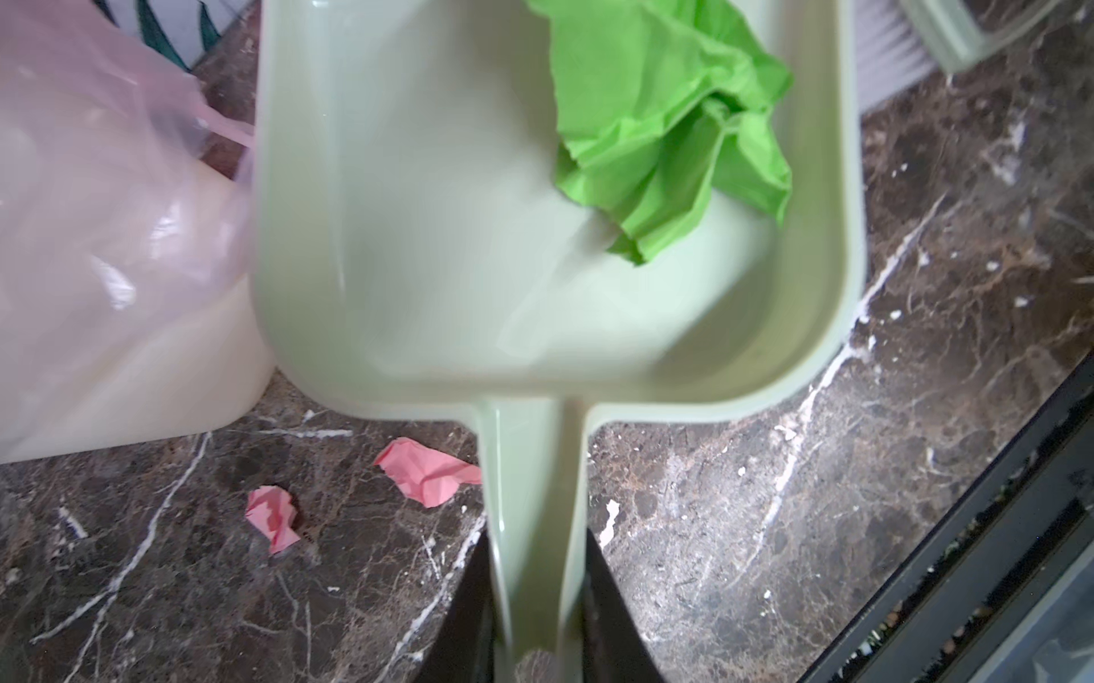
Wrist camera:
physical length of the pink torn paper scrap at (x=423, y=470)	6.3 cm
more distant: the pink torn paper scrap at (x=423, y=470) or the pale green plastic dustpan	the pink torn paper scrap
